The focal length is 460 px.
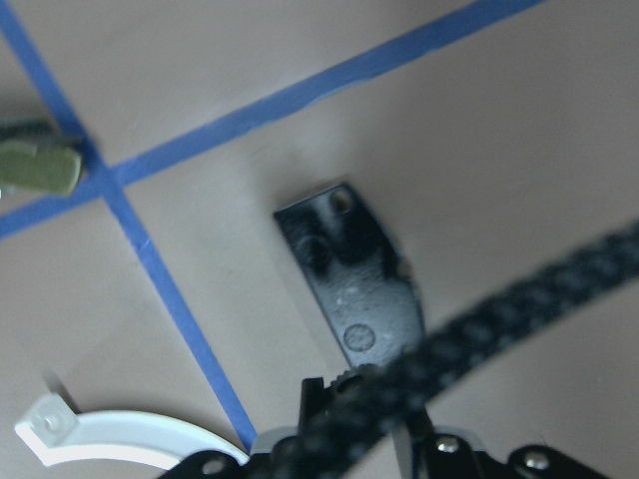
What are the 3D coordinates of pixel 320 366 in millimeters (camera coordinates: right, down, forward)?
(-1, 60, 221)

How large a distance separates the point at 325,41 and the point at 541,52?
80 millimetres

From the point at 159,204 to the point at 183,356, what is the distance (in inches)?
3.01

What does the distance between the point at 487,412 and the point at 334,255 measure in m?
0.111

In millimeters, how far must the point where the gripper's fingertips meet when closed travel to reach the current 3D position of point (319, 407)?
31

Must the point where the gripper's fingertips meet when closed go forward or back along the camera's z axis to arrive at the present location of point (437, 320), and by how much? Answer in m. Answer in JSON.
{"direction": "forward", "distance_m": 0.049}

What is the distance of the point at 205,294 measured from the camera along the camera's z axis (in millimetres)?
213

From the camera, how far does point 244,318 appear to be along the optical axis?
216 millimetres

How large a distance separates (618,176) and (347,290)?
11.7 cm

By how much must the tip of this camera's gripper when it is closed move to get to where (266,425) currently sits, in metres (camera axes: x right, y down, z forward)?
(-0.041, 0.036, 0.074)

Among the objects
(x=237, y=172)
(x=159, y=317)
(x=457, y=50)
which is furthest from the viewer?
(x=159, y=317)

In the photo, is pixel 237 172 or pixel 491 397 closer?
pixel 237 172

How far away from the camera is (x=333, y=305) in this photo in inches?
7.85

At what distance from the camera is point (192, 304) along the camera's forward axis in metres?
0.215

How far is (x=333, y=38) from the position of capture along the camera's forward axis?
0.174m

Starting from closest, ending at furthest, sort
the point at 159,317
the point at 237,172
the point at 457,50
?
the point at 457,50 < the point at 237,172 < the point at 159,317

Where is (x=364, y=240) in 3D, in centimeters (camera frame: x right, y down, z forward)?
(1.7, 0.0, 18.8)

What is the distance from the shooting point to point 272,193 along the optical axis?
19.5 cm

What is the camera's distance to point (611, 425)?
0.723 feet

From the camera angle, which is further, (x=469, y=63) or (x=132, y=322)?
(x=132, y=322)

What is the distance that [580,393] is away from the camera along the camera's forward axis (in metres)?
0.216

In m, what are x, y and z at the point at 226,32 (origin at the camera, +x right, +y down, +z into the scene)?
(-0.037, -0.080, 0.176)

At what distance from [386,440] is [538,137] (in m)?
0.130

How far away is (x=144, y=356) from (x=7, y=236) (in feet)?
0.274

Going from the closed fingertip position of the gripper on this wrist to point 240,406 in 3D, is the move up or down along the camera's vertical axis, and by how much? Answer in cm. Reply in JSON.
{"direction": "down", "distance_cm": 2.5}

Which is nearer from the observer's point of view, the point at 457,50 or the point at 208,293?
the point at 457,50

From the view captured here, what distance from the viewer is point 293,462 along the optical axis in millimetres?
107
